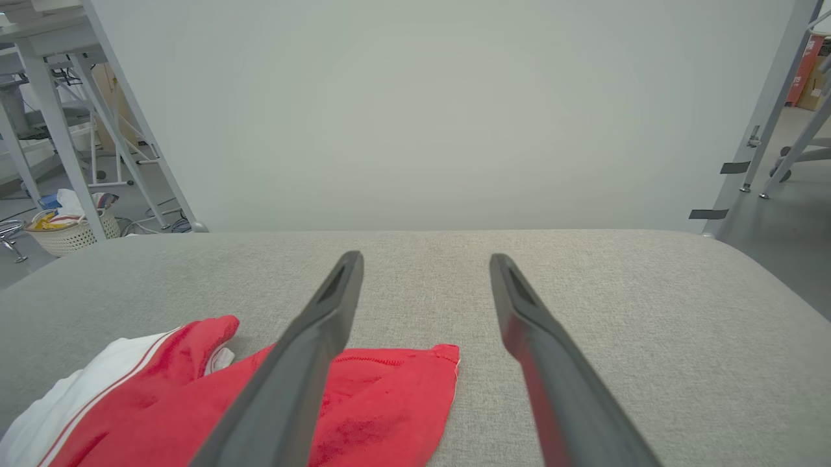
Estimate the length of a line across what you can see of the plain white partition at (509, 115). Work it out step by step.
Real span ~ 117.1 cm
Opposite edges: (145, 115), (751, 115)
Span in the image = 751 - 145 = 606 px
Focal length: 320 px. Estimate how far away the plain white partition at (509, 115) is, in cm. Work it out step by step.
Depth = focal length * real span / span in the image = 320 * 117.1 / 606 = 61.8 cm
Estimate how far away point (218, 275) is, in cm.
39.9
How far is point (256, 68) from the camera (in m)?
0.587
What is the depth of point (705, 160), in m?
0.546
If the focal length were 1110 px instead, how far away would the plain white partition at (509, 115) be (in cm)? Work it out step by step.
Depth = focal length * real span / span in the image = 1110 * 117.1 / 606 = 214.5 cm
